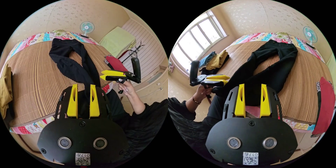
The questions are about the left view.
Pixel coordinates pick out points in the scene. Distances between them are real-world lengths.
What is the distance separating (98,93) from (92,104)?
0.03 metres

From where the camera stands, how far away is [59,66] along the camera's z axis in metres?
0.28

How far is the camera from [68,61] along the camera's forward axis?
0.30 meters

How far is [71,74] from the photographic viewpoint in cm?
29.1

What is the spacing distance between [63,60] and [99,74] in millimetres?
322

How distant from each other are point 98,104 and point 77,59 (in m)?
0.41

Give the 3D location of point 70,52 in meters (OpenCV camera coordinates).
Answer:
(-0.135, -0.304, 0.393)

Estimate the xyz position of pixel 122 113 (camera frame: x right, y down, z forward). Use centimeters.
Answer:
(33.7, 25.5, 33.1)

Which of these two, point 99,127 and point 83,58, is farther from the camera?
point 83,58

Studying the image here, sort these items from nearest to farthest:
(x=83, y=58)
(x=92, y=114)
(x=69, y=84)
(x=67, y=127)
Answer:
(x=67, y=127)
(x=92, y=114)
(x=69, y=84)
(x=83, y=58)

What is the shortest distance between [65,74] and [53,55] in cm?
19.5

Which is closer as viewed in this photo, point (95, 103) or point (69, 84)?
point (95, 103)

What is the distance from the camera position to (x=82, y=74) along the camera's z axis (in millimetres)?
298

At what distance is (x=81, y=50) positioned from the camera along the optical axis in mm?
429

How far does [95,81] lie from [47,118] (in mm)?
370

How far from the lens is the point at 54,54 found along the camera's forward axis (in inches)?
11.26

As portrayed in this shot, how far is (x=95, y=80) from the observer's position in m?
0.35

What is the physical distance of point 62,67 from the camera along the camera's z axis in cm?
28.3

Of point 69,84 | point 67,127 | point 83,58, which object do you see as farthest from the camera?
point 83,58

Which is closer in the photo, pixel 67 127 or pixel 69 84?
pixel 67 127

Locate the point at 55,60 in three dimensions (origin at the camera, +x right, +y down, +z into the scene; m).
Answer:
(-0.208, -0.175, 0.281)

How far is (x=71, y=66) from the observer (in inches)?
11.89

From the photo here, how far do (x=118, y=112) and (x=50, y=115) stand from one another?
502 millimetres
